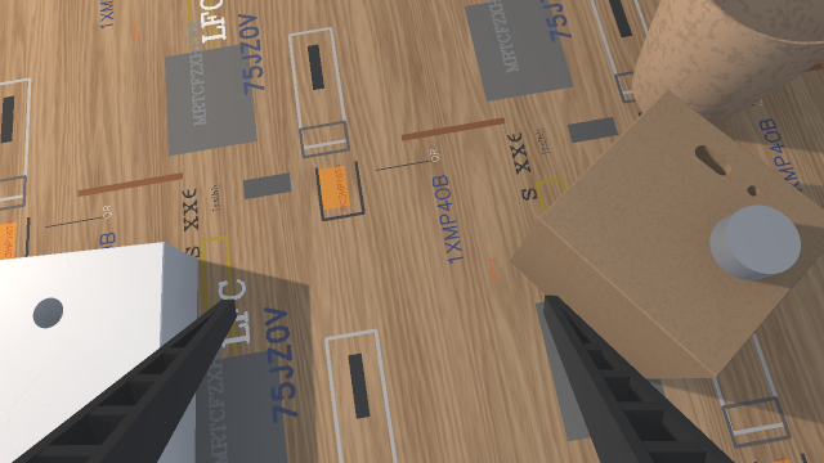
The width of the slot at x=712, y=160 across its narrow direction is 0.7 cm.
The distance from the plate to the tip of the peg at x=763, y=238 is 1.1 cm.
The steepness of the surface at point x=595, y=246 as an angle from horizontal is 0°.
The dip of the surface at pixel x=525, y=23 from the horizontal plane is 0°.
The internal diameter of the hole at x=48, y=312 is 1.4 cm.
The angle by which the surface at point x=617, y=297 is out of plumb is 1°.
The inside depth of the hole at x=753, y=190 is 0.5 cm.
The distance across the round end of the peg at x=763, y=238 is 2.5 cm.
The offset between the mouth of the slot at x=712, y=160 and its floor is 0.9 cm.
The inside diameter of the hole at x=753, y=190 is 0.4 cm.
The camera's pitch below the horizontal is 74°.
